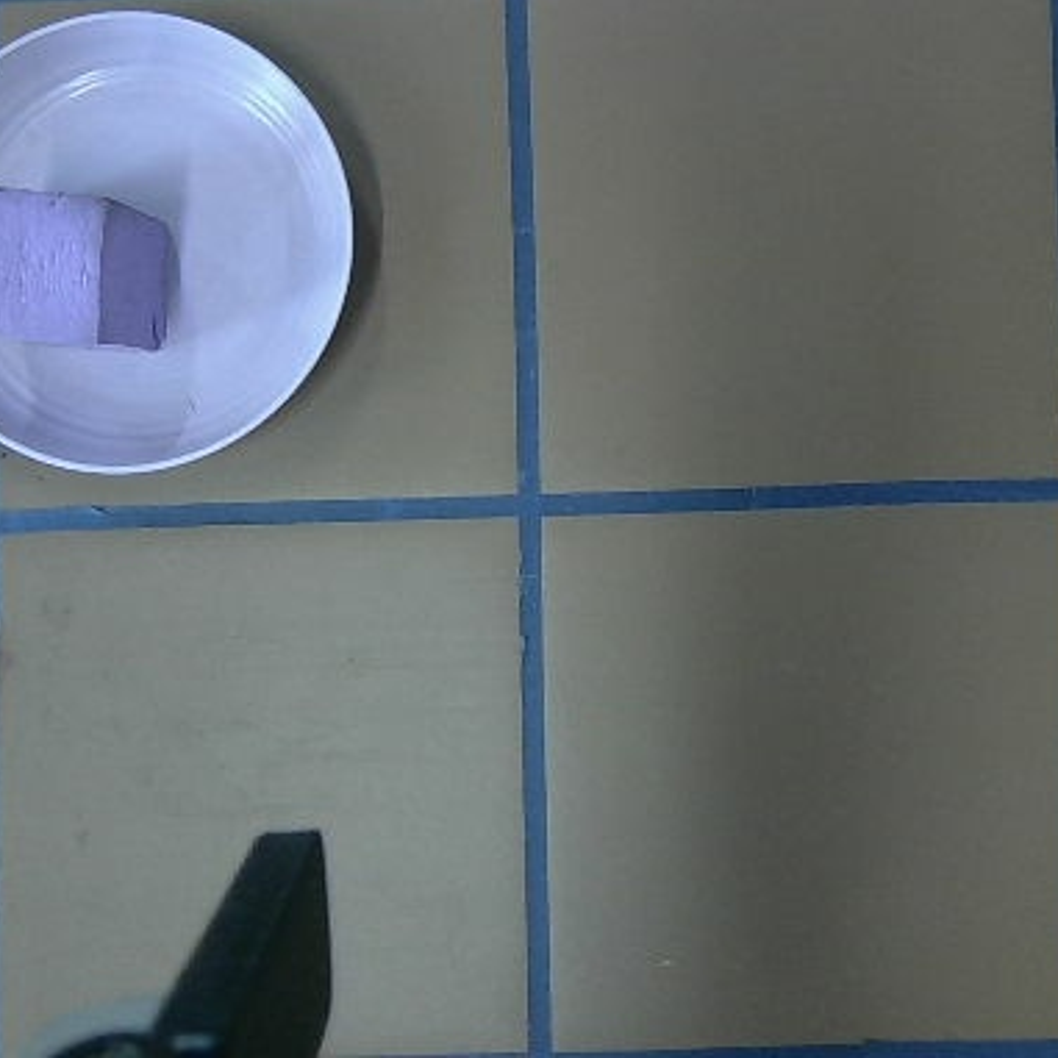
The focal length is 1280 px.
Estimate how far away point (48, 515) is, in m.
0.57
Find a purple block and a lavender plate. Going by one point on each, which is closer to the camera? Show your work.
Purple block: at (59, 265), depth ≈ 50.6 cm
Lavender plate: at (254, 198), depth ≈ 57.0 cm
Compare the depths: 50.6 < 57.0
Closer: purple block
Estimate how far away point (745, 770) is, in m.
0.55
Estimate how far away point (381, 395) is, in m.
0.57
